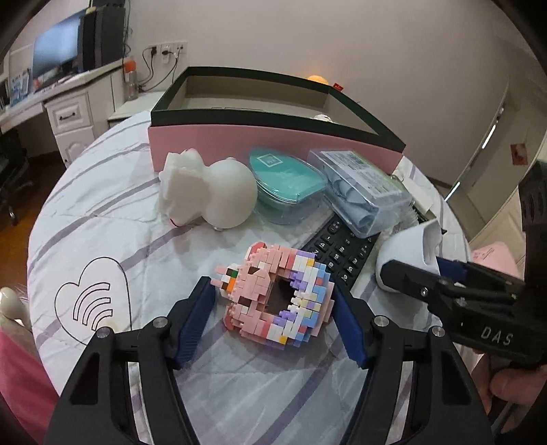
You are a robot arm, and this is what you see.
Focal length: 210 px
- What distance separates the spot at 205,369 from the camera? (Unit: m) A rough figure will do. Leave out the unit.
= 0.09
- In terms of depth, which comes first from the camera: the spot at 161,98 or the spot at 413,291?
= spot at 413,291
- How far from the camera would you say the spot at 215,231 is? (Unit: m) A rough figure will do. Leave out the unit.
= 0.14
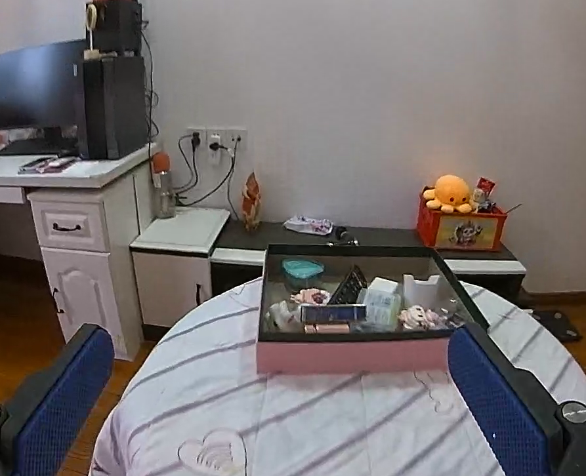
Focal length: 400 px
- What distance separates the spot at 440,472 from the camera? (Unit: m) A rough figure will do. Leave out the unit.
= 0.32
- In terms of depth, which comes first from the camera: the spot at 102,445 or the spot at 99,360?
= spot at 99,360
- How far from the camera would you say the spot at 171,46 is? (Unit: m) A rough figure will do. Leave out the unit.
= 1.46
